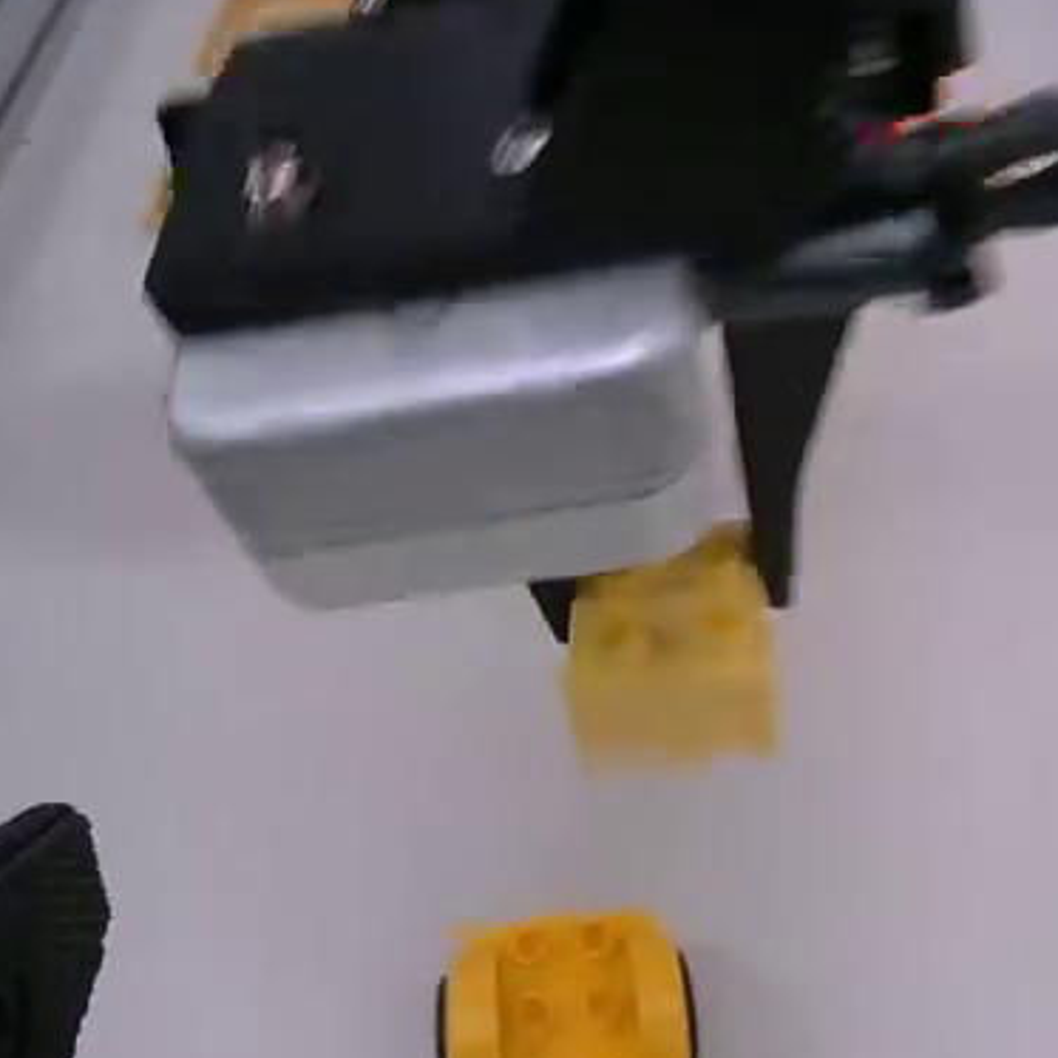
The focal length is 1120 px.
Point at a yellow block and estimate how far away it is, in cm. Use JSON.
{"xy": [667, 673], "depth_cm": 17.4}
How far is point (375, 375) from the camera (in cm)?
8.5
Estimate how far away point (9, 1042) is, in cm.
8.3
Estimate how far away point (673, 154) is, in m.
0.084
